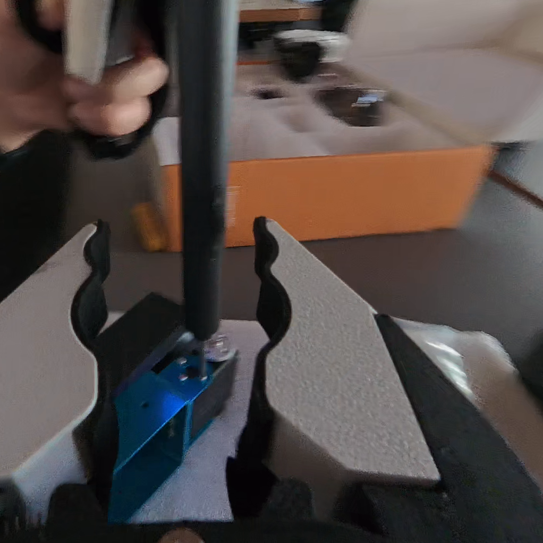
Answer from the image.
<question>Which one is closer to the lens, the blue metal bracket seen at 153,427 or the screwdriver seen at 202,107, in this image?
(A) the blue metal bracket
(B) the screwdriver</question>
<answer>B</answer>
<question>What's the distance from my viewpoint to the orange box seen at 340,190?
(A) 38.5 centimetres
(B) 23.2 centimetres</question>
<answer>A</answer>
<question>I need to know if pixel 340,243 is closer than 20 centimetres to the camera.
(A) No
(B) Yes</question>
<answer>A</answer>
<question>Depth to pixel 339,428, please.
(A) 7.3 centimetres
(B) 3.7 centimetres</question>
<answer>A</answer>
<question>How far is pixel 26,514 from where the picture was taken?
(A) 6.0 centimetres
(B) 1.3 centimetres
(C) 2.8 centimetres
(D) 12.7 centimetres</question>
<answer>A</answer>
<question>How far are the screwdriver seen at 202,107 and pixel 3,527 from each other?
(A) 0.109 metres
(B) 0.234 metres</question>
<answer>A</answer>
